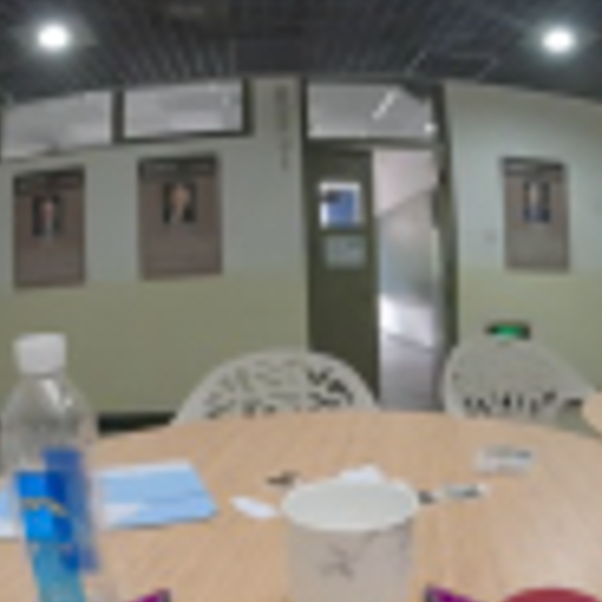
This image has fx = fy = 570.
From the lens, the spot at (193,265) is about 14.6 ft away.
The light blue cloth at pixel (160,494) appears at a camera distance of 2.2 ft.
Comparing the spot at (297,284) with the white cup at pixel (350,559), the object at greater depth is the spot at (297,284).
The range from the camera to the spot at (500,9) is 10.4 ft.
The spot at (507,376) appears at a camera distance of 6.8 ft.
